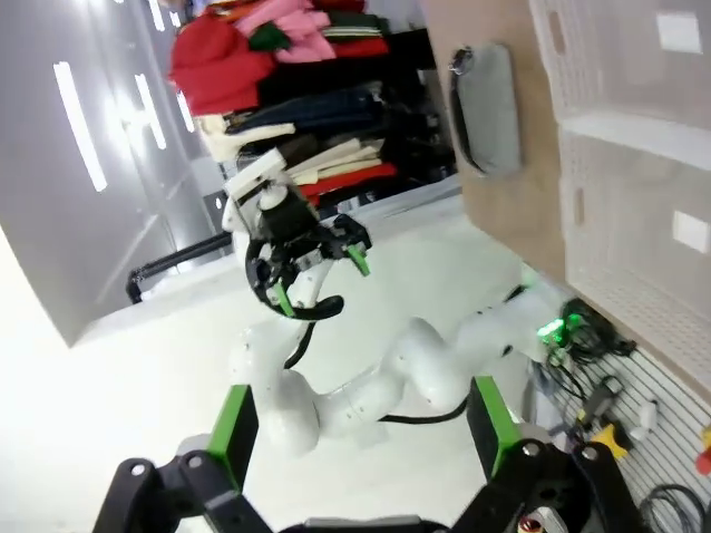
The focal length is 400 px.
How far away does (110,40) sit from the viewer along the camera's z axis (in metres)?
3.306

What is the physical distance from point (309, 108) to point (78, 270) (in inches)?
66.01

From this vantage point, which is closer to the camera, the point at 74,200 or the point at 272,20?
the point at 272,20

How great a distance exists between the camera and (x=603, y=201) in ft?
1.467

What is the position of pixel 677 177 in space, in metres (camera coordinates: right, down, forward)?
(0.341, -0.096, 0.326)

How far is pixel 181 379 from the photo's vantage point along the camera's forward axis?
6.148 ft

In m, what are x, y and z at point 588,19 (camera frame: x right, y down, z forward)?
(0.265, -0.283, 0.346)

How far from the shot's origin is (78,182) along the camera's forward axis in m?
2.269

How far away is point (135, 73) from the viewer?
4.016 meters

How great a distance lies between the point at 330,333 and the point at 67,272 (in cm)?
154.7

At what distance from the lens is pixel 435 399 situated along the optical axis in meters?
0.773

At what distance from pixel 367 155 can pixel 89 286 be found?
5.972ft

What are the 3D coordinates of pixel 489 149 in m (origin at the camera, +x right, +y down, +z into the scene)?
(0.213, -0.186, 0.604)

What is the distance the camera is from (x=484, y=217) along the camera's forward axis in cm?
83.0

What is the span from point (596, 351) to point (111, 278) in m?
2.782

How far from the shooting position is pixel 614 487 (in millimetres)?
74

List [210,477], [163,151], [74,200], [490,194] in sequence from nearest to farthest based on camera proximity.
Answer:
[210,477], [490,194], [74,200], [163,151]

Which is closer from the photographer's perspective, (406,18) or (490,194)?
(490,194)

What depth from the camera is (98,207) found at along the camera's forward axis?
8.252 feet

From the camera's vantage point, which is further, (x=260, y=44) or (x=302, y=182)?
(x=302, y=182)

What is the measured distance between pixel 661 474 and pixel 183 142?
608.9cm

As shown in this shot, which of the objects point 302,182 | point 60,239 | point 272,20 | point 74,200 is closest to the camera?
point 272,20

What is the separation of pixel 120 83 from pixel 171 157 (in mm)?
1380
